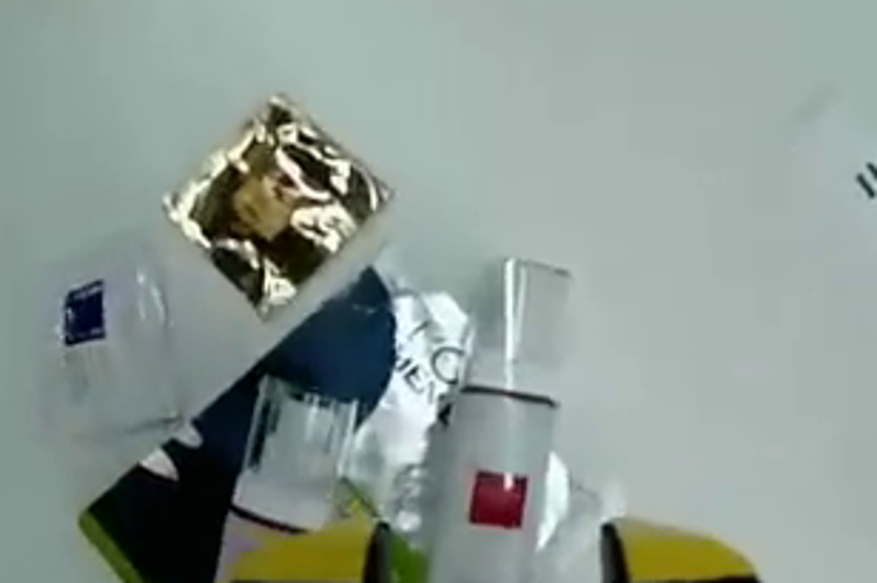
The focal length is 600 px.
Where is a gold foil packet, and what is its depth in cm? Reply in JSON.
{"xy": [280, 197], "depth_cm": 20.3}
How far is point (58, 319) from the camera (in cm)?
18.3
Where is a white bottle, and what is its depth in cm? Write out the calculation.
Location: (488, 464)
Endpoints: (434, 453), (547, 470)
Size in the image = sqrt((547 - 434)**2 + (470 - 453)**2) = 114 px
True size ~ 3.1 cm
Distance = focal length * true size / size in the image = 600 * 3.1 / 114 = 16.3 cm
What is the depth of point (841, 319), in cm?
20.6
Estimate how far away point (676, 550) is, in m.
0.095
